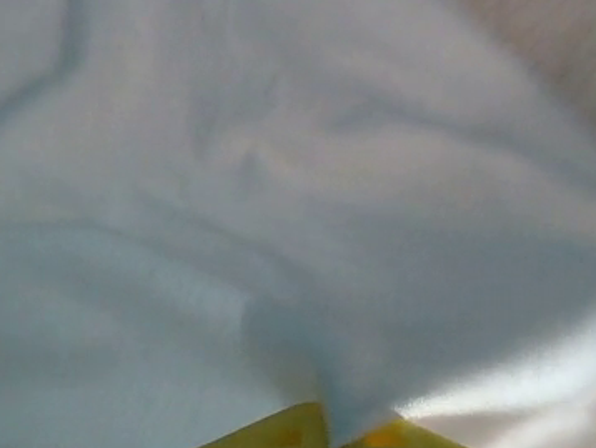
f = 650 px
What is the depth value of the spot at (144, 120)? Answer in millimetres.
251 millimetres
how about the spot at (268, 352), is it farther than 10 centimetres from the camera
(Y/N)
Y
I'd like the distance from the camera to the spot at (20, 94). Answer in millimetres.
246 millimetres
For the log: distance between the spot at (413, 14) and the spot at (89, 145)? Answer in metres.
0.151 metres
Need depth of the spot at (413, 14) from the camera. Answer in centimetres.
28.5 centimetres
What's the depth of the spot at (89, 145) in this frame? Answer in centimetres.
24.5 centimetres
